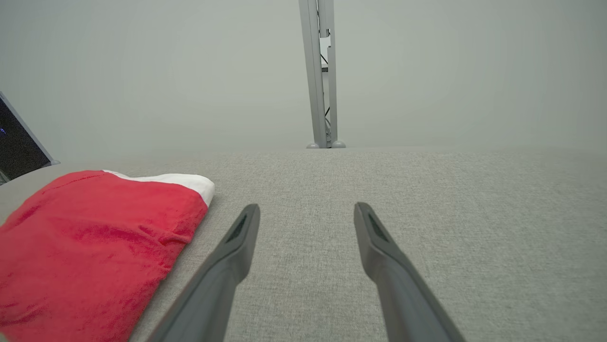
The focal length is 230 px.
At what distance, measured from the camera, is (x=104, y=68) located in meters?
0.607

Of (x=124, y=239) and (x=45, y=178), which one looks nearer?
(x=124, y=239)

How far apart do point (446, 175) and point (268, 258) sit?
221mm

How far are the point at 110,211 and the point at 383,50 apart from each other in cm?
56.7

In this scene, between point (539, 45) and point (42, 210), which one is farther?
point (539, 45)

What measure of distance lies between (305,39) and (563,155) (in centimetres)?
49.9

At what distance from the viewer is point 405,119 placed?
593 mm

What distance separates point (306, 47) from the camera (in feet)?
1.730

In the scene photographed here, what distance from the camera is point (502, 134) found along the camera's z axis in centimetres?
56.9

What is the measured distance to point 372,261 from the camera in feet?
0.271

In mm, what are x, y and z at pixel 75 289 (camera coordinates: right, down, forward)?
(-142, 62, 140)

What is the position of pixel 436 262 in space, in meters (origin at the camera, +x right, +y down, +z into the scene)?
(0.100, 0.054, 0.173)

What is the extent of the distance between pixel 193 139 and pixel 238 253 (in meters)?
0.717

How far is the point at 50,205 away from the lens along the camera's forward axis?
0.604 ft

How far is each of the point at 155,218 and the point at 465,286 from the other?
0.798ft

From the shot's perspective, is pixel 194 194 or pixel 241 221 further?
pixel 194 194

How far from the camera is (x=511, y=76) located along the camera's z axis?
0.492m

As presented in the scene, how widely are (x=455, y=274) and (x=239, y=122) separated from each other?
0.618 meters

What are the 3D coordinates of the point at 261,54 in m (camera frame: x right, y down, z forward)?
(-0.098, -0.317, 0.543)

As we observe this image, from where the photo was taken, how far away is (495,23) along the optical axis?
44.3cm

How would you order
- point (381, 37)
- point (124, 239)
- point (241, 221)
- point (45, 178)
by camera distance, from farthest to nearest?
1. point (381, 37)
2. point (45, 178)
3. point (124, 239)
4. point (241, 221)

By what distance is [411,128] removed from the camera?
23.77 inches

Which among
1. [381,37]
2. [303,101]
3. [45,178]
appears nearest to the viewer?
[45,178]
